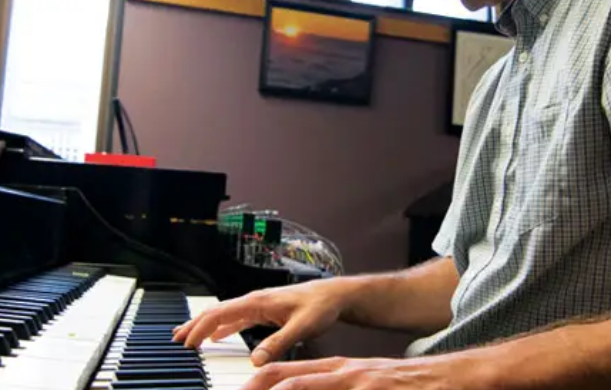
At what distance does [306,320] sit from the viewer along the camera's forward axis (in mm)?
999

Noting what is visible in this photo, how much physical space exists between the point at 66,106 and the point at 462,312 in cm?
303

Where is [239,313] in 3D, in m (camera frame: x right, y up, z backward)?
(-0.09, -0.16, -0.99)

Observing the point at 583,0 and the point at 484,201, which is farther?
the point at 484,201

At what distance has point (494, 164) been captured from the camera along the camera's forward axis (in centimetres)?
105

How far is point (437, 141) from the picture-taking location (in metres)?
3.89

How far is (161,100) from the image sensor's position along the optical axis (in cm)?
358

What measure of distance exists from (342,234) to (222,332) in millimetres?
2761

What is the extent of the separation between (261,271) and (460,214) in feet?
2.61

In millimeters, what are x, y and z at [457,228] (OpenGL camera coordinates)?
(239, -51, -1096)

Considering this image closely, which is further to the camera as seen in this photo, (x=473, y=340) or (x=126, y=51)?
(x=126, y=51)

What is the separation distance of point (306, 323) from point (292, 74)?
2815 millimetres

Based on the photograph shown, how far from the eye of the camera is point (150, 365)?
0.78 m

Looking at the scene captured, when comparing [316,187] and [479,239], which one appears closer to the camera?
[479,239]

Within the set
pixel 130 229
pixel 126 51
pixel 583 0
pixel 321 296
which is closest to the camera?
pixel 583 0

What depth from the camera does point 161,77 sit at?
358 centimetres

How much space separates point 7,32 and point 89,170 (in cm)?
200

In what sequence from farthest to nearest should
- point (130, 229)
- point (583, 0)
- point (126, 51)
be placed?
1. point (126, 51)
2. point (130, 229)
3. point (583, 0)

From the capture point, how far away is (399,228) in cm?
382

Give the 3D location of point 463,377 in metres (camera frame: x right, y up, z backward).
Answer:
(0.13, -0.15, -0.57)

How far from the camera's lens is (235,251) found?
2.12 m

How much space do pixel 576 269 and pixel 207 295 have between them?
906 millimetres

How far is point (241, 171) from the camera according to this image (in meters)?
3.65
